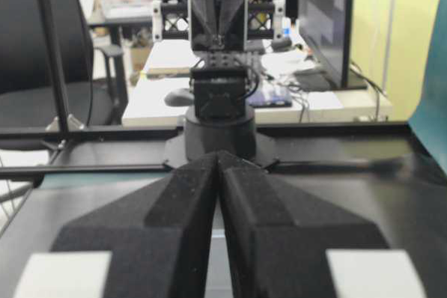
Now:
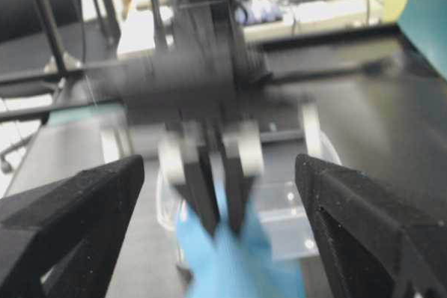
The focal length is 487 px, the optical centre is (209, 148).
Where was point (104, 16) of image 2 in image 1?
[113, 79]
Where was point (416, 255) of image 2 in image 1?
on the gripper
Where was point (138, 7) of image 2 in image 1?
[147, 75]
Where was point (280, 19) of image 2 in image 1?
[289, 104]
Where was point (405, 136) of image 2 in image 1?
[415, 246]
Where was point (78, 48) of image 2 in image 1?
[84, 109]
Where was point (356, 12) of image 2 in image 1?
[366, 107]
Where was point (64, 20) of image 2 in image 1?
[73, 78]
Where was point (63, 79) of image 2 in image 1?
[63, 141]
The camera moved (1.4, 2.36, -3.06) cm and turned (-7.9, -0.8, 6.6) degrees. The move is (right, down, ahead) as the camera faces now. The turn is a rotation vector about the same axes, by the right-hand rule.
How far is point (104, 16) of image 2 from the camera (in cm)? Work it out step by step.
Match in image 1: (113, 79)
Lens distortion: small
With the camera's turn undone = (113, 79) rotated by (7.9, 0.8, -6.6) degrees = (106, 21)
Disparity in y = 21 - 16 = 5 px, too small to triangulate
Depth ~ 186.9 cm
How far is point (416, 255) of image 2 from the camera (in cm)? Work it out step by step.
Match in image 1: it moves with the camera, so can't triangulate
Depth ~ 7.8 cm
